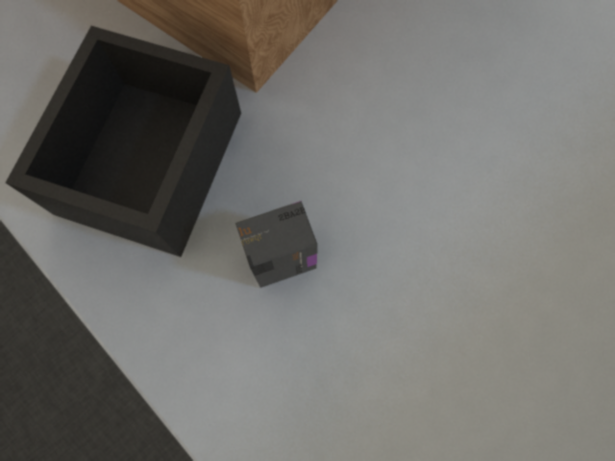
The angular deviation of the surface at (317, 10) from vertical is 0°.
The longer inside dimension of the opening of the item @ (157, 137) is 3.2in.
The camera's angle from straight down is 17°.
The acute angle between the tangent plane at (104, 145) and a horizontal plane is 0°.
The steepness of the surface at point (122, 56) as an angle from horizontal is 90°.
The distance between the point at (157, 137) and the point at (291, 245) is 4.8in.
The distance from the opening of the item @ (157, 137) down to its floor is 1.6in.
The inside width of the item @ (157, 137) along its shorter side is 2.6in.
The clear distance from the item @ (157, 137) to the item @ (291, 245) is 1.3in.
